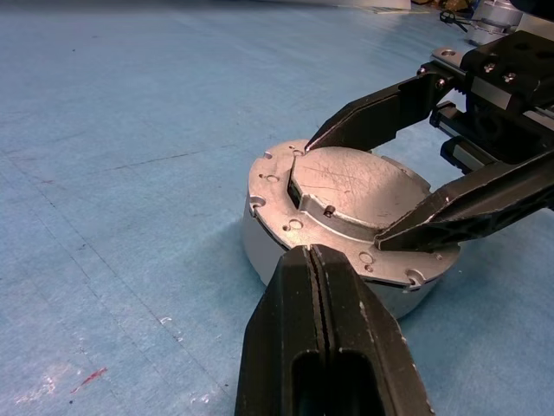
The segment joining the spot at (113, 368) and the motor housing at (260, 243) has a length of 63 mm.
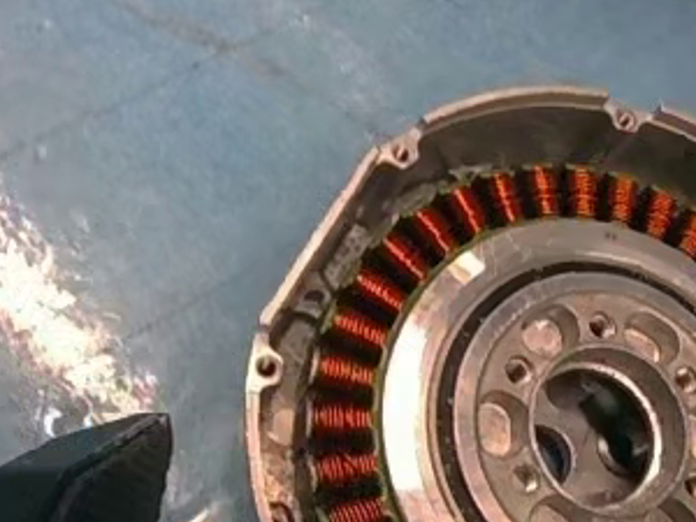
The segment joining the spot at (481, 481) and the spot at (54, 430) has a length of 59 mm.
